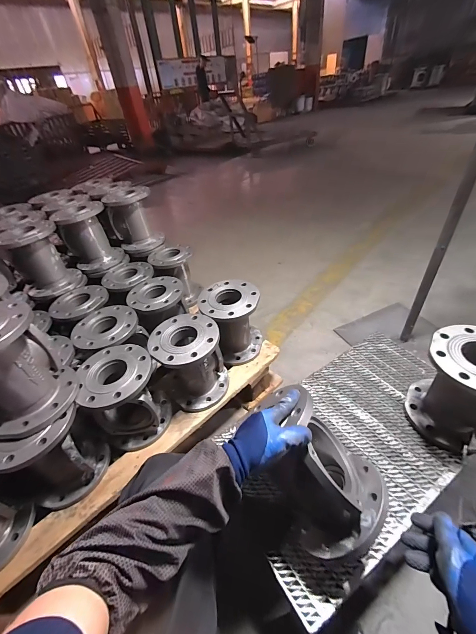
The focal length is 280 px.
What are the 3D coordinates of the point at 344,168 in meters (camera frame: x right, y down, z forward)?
(0.891, -1.246, 2.354)

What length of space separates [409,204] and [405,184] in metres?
0.15

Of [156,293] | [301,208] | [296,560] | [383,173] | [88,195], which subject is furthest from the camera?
[301,208]

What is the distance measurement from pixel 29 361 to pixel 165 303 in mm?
410

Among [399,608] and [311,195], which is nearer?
[399,608]

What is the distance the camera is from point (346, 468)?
0.53 metres

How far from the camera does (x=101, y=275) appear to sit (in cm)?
111.9

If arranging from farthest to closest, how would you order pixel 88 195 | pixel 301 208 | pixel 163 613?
pixel 301 208, pixel 88 195, pixel 163 613

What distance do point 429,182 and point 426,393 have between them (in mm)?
1832

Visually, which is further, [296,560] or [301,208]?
[301,208]

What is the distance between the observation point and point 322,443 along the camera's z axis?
0.57m

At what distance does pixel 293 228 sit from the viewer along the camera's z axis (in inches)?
88.73

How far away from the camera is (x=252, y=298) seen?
87.2cm

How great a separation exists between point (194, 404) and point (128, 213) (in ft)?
2.64

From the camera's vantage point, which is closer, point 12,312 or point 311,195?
point 12,312

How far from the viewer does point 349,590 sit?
0.50 meters

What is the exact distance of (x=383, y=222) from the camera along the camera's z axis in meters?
2.19

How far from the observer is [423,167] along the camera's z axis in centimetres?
195.2

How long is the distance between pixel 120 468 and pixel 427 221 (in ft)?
7.56

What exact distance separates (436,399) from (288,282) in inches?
44.20

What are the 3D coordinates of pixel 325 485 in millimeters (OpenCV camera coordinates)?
(137, 265, 439)

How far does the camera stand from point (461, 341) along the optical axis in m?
0.63

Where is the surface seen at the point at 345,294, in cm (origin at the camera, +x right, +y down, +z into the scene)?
(61.1, -13.0, 160.8)
